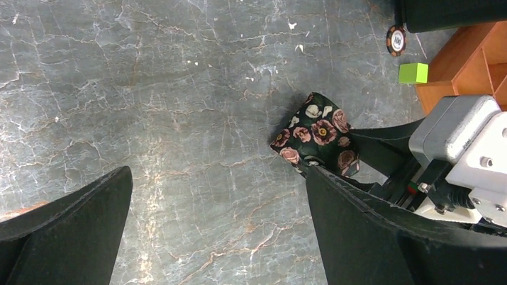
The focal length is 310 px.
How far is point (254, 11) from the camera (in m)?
0.30
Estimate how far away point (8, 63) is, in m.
0.21
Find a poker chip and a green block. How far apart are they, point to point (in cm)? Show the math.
Poker chip: pixel (396, 34), depth ≈ 39.8 cm
Green block: pixel (413, 70), depth ≈ 39.8 cm
Difference across the image ≈ 5.2 cm
Depth difference = 39.8 − 39.8 = 0.0 cm
Total distance = √(difference across the image² + depth difference²) = √(5.2² + 0.0²) = 5.2 cm
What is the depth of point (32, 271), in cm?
7.1
